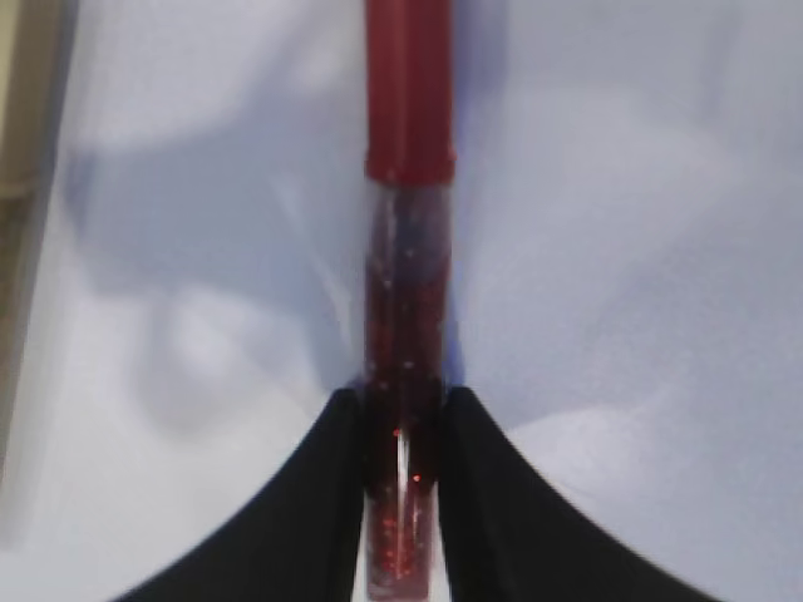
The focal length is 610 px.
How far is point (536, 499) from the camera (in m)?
0.079
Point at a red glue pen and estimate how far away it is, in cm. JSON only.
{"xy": [408, 251], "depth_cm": 9.7}
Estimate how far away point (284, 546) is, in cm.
6.9
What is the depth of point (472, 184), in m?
0.104
